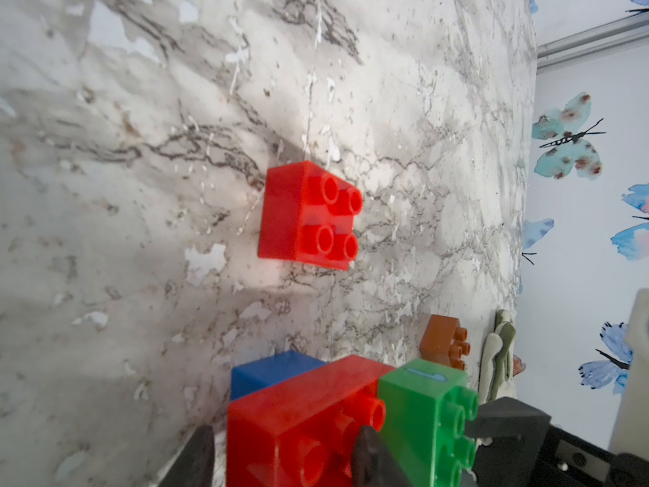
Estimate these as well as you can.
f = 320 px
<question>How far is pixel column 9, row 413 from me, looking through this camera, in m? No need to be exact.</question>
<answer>About 0.06 meters from the camera.</answer>
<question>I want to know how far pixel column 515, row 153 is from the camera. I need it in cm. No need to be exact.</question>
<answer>49 centimeters.</answer>
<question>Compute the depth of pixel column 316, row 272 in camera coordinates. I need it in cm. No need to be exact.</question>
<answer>14 centimeters, roughly.</answer>
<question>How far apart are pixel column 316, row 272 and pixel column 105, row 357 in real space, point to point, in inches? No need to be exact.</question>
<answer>The distance is about 3 inches.</answer>
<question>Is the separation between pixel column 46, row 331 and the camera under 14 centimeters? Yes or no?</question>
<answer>yes</answer>
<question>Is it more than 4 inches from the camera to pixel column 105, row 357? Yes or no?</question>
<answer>no</answer>
